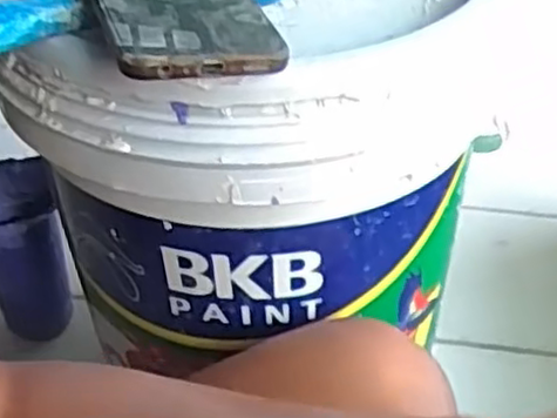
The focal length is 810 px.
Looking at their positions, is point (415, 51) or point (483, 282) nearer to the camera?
point (415, 51)

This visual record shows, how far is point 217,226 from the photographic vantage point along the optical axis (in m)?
0.419

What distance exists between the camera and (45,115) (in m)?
0.407

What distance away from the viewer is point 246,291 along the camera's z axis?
17.83 inches

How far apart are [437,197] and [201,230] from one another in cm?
14.2

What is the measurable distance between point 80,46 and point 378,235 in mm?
185

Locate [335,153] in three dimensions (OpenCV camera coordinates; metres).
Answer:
(0.027, -0.026, 0.384)

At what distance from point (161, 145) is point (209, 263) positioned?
3.35 inches

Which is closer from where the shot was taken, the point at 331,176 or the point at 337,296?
the point at 331,176

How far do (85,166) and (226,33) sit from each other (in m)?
0.107

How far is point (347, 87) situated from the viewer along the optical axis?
14.71 inches

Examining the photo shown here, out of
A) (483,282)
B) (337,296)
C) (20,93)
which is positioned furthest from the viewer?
(483,282)

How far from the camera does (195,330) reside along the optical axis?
0.484m

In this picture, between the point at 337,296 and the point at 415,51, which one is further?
the point at 337,296

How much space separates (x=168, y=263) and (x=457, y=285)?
38.8 cm

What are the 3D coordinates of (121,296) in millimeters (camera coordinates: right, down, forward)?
(-96, 54, 500)

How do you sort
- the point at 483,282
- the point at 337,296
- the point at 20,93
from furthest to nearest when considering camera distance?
the point at 483,282 → the point at 337,296 → the point at 20,93

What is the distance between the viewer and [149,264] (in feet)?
1.514

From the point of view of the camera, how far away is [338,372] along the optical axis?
1.406 feet

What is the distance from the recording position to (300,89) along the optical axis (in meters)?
0.364

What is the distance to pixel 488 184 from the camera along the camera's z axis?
33.59 inches

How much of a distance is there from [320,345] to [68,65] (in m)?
0.192

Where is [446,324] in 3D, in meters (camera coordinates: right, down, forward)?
(0.152, 0.105, 0.725)
